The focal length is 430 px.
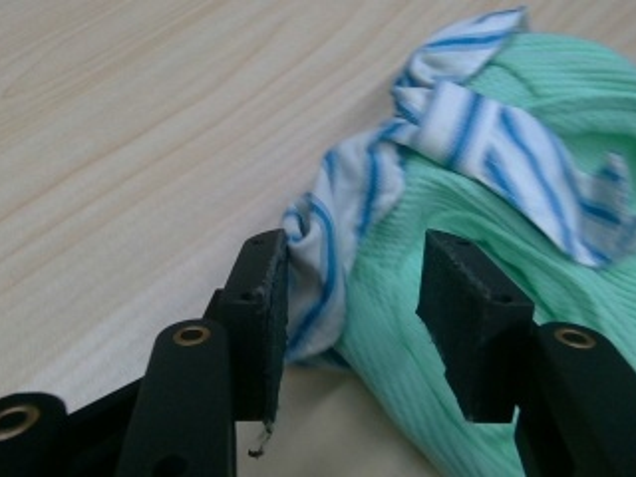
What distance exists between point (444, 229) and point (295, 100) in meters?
0.085

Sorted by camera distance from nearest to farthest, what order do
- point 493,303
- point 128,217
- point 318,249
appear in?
1. point 493,303
2. point 318,249
3. point 128,217

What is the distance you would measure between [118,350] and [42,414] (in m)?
0.079

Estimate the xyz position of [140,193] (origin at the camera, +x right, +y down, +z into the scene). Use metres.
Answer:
(-0.063, -0.016, 0.152)

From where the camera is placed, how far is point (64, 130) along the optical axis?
0.163 m

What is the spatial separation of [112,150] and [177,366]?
12.4 centimetres

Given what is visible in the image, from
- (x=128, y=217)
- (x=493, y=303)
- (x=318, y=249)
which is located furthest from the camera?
(x=128, y=217)

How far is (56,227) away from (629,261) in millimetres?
177

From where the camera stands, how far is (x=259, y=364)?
0.244 ft

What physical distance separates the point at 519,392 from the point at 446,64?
0.102 meters

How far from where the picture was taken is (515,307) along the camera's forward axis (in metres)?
0.071

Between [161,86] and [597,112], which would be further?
[161,86]

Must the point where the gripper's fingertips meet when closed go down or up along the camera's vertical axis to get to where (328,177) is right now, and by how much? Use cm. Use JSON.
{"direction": "up", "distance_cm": 2.3}

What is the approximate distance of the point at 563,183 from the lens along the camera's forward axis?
108 millimetres

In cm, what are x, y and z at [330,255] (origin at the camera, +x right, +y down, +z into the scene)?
(0.3, 0.4, 10.6)

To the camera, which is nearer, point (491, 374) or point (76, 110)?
point (491, 374)

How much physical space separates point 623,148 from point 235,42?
149mm

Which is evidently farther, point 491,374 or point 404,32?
point 404,32

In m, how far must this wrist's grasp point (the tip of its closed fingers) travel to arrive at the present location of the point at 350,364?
0.030

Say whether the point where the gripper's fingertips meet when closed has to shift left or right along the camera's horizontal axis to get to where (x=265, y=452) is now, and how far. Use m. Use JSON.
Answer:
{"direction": "left", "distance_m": 0.025}

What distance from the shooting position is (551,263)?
104 mm

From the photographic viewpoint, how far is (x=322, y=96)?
0.172m

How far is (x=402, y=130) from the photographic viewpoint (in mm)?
119

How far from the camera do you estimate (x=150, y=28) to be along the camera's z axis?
0.185 m

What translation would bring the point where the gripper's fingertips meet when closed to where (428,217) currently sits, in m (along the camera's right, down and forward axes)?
(0.020, -0.012, 0.005)

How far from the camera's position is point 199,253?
143mm

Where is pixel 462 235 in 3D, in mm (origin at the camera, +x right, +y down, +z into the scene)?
(40, -1, 119)
